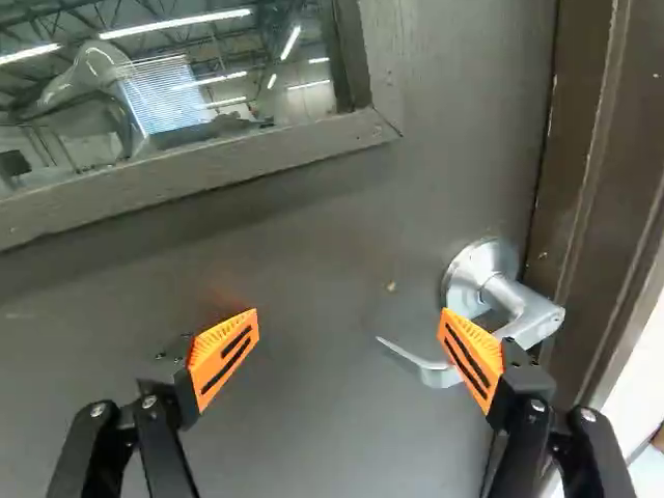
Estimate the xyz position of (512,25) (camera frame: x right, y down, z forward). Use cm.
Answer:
(11.4, -15.6, 16.0)

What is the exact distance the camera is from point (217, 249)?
0.149 m

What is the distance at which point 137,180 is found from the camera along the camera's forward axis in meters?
0.116

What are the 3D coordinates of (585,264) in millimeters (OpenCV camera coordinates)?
(214, 5, 213)

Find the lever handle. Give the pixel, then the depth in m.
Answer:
(528, 314), 0.184 m

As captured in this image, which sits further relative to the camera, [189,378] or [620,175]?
[620,175]

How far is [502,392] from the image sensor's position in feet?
0.368

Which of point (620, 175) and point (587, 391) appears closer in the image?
point (620, 175)

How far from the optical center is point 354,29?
5.04 inches

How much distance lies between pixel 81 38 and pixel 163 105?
3.8cm

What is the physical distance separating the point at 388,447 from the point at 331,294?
0.248 metres

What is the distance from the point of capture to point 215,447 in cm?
20.7

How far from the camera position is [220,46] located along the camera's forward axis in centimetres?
12.0

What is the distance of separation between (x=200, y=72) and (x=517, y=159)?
0.231 meters

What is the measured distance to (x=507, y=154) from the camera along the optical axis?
19.9cm

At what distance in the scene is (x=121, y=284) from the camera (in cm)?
13.8

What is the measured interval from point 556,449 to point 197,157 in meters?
0.211

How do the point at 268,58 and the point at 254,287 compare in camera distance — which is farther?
the point at 254,287
